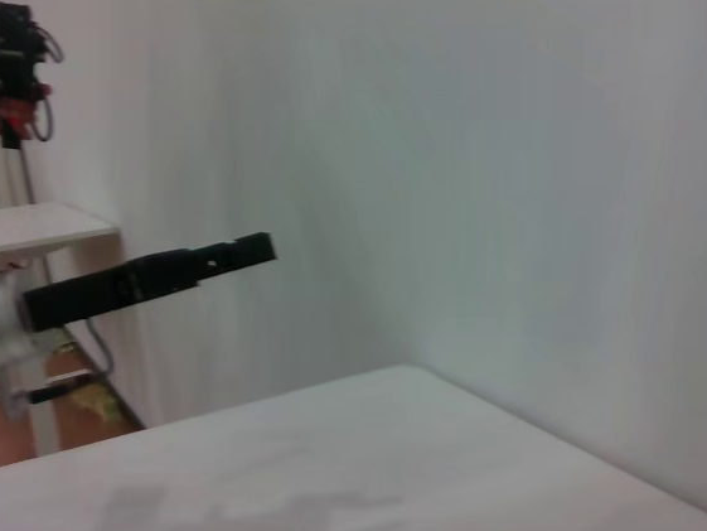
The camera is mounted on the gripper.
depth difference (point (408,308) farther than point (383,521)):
0.271 meters
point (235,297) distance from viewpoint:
1.276 meters
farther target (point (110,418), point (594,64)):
Point (110,418)
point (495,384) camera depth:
0.739 meters
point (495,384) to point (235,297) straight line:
0.636 meters
